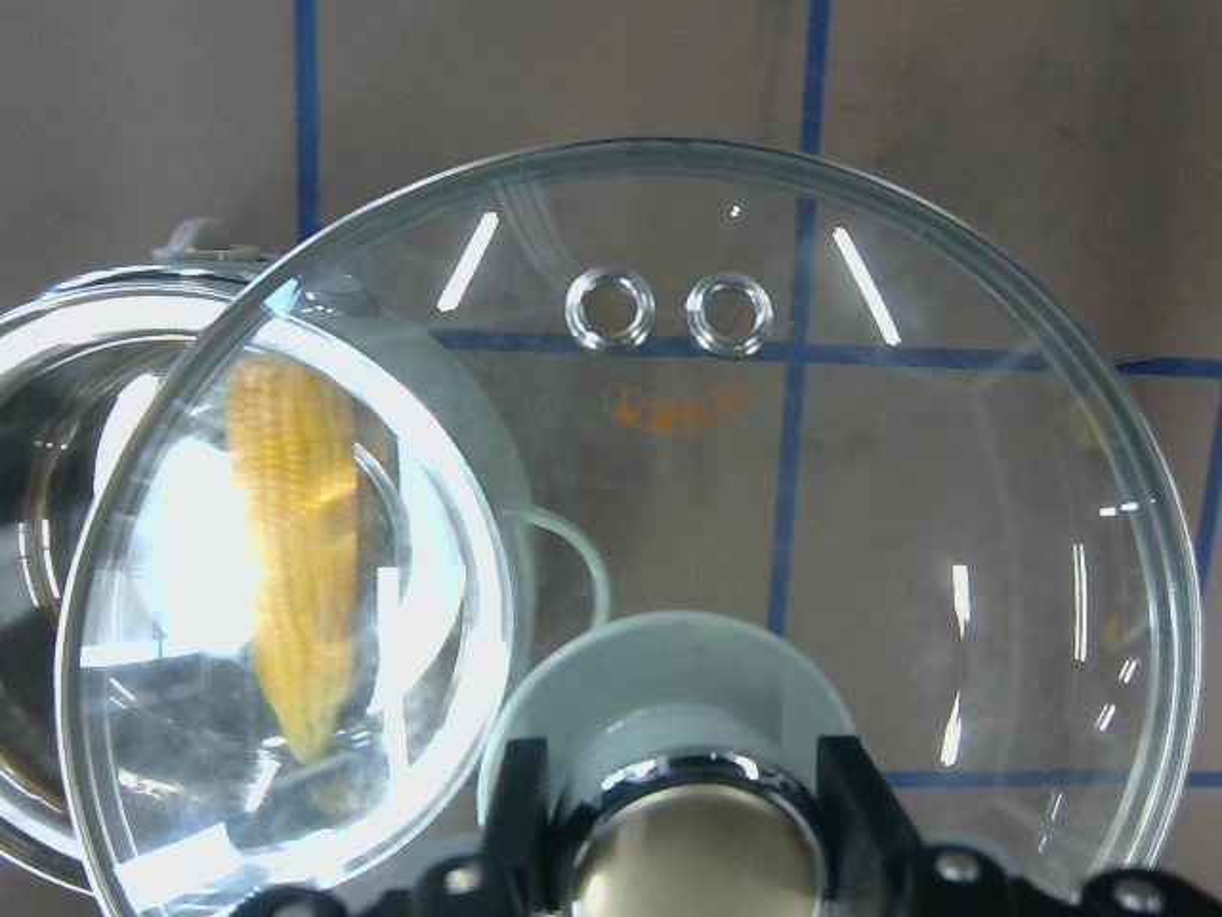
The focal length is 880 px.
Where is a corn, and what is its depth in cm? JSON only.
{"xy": [312, 562], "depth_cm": 28.1}
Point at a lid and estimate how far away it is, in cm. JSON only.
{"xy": [791, 409], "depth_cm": 44.3}
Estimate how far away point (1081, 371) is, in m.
0.197
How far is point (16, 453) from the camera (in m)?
0.372
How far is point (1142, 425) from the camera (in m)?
0.196
